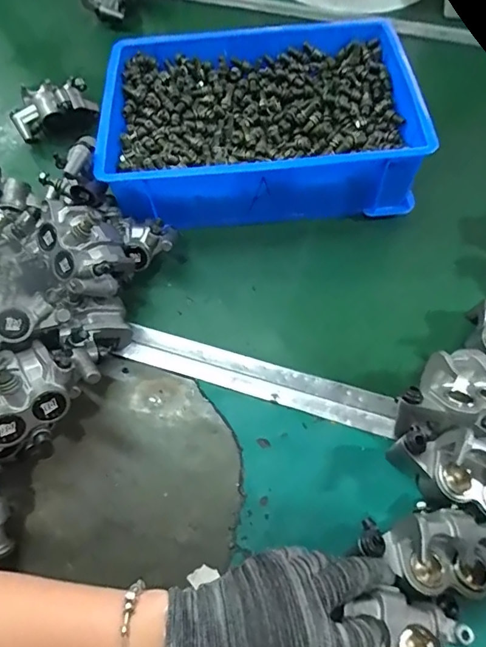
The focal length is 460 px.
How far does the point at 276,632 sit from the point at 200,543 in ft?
0.394

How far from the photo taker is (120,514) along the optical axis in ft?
1.256

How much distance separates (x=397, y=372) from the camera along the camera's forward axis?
45.1cm

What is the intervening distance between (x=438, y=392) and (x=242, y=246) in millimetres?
262

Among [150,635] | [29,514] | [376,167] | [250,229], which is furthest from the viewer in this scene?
[250,229]

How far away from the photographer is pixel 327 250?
52.1cm

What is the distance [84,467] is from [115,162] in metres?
0.325

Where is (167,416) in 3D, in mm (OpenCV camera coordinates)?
(-70, 87, 426)

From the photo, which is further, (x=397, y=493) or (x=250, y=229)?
(x=250, y=229)

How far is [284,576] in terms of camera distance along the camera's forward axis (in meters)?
0.295

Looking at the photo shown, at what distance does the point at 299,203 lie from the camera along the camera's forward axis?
526mm

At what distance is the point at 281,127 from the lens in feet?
1.861

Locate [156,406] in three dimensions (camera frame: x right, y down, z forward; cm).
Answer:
(-8.1, 7.8, 43.0)

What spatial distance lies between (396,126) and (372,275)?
0.574 feet

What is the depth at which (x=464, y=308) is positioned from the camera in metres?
0.487

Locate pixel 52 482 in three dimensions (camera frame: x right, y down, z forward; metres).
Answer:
(-0.163, 0.136, 0.395)

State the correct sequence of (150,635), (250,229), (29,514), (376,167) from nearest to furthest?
(150,635)
(29,514)
(376,167)
(250,229)

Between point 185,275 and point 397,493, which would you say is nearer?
point 397,493

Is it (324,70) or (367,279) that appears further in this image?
(324,70)

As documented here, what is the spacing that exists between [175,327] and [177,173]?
15.8cm

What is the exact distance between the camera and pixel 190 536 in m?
0.378

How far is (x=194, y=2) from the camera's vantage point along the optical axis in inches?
31.63

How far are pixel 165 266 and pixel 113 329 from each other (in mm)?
118
